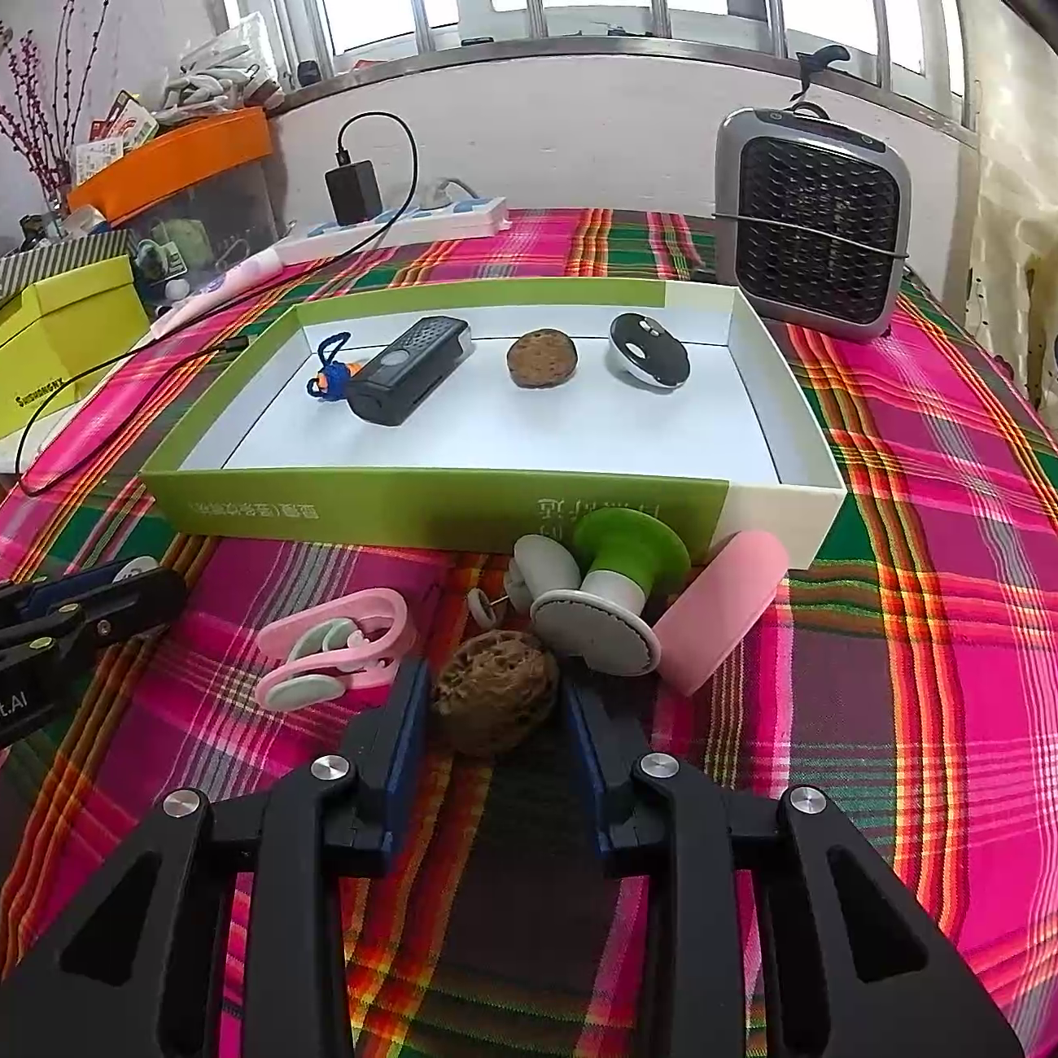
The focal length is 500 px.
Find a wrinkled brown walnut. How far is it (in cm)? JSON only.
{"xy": [496, 692], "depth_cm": 10.5}
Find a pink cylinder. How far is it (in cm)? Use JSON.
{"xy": [723, 607], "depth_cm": 11.0}
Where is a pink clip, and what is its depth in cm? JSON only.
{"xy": [337, 644], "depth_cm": 13.4}
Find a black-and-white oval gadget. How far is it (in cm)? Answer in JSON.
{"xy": [650, 363], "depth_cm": 19.2}
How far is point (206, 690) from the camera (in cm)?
14.0
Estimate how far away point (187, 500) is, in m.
0.165
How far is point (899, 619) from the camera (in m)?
0.120
